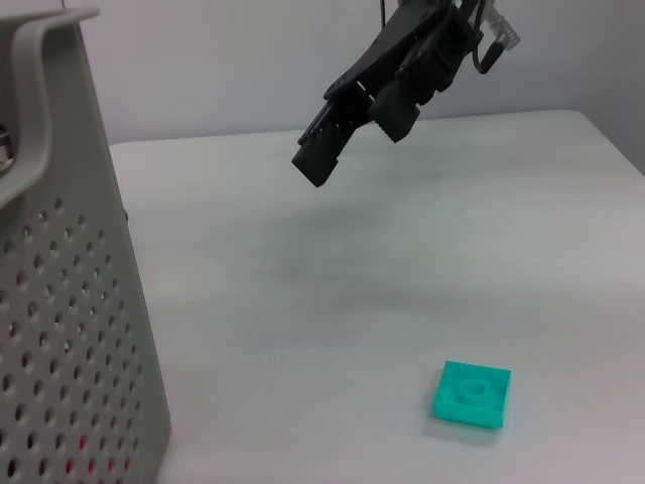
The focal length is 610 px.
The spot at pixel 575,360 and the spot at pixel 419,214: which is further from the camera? spot at pixel 419,214
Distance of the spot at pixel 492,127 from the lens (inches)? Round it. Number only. 26
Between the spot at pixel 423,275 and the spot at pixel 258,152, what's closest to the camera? spot at pixel 423,275
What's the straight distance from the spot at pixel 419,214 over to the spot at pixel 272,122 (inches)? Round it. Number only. 14
